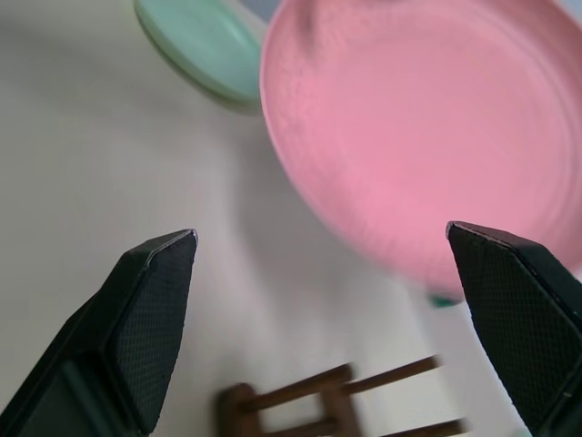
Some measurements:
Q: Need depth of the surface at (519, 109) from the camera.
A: 22.5 cm
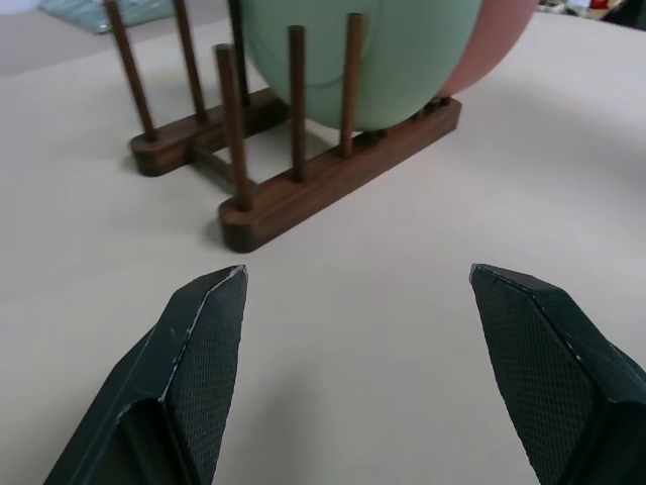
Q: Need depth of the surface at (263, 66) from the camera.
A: 25.8 cm
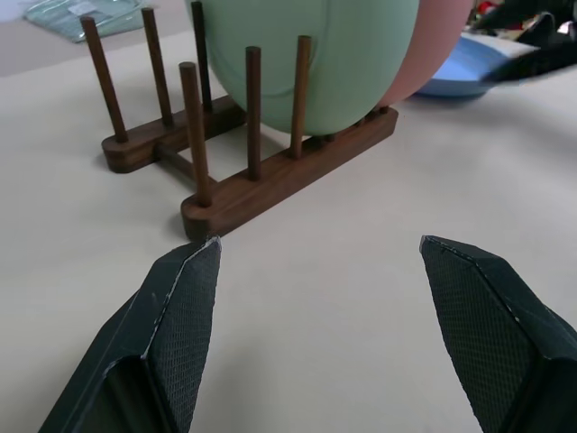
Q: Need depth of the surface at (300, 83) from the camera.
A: 20.4 cm
